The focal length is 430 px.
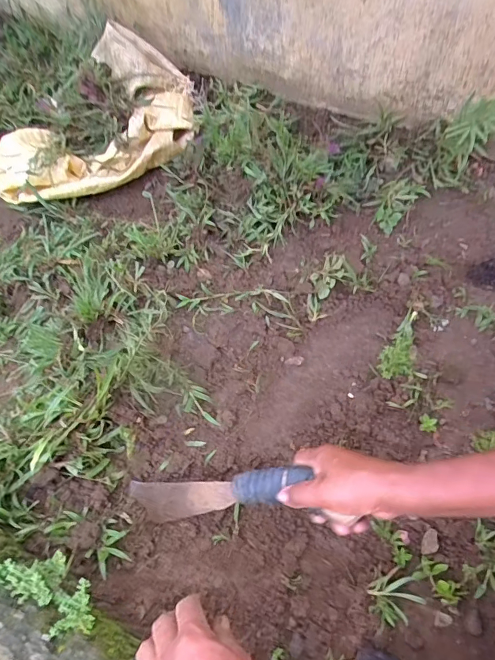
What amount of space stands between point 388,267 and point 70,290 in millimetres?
509

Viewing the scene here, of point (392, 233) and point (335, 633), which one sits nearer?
point (335, 633)

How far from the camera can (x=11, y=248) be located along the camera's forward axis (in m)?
0.729

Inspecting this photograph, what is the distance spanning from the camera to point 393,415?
568 mm

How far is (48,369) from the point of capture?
0.602 meters

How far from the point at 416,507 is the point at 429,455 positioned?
21.3 centimetres

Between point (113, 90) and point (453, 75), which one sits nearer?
point (453, 75)

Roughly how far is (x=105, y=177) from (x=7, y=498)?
1.743ft

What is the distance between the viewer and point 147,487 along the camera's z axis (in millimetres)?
521

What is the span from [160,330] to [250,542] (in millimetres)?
324

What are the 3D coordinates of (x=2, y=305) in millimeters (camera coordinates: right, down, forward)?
(-374, -36, 661)

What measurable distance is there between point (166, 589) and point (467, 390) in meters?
0.460

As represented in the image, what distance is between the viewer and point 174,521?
1.682ft

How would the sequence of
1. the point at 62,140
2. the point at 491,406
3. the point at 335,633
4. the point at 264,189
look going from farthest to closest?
the point at 62,140, the point at 264,189, the point at 491,406, the point at 335,633

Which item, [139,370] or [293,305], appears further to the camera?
[293,305]

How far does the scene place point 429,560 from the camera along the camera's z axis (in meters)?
0.472

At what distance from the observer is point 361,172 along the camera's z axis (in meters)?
0.757

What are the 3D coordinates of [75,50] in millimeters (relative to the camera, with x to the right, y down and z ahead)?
(-325, -523, 850)

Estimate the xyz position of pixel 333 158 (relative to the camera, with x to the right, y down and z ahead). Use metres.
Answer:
(0.144, -0.285, 0.745)

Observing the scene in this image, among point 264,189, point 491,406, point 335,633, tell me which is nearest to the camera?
point 335,633

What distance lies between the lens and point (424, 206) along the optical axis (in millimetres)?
758

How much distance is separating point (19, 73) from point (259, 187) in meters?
0.589

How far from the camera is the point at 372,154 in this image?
0.776m
